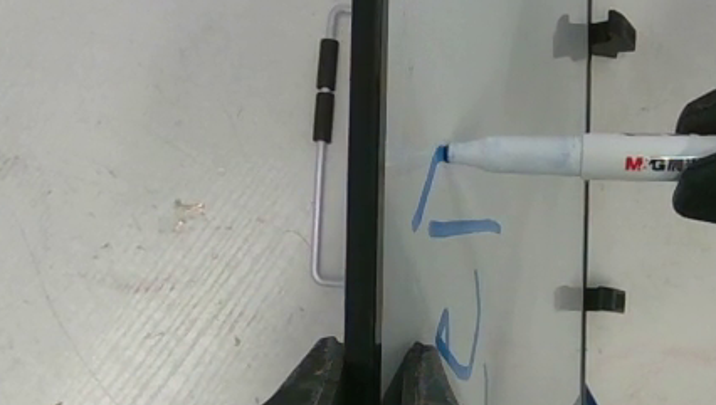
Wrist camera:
At what distance from the camera does the spot at (293, 15) appear? The camera is 41.3 cm from the spot at (293, 15).
At what distance from the camera does the spot at (400, 24) appear? The depth is 13.9 cm.
Can you tell how far the spot at (473, 121) is from the camera? 18.6 cm, roughly.
Say the depth of the spot at (373, 301). Maybe 12.6 cm.
need distance the spot at (615, 231) to the spot at (661, 291) Straight line: 4.6 cm.
What is the distance between the camera and the spot at (661, 291)? Roughly 42.0 cm.
Quick one: depth of the spot at (708, 210)? Estimated at 14.5 cm.
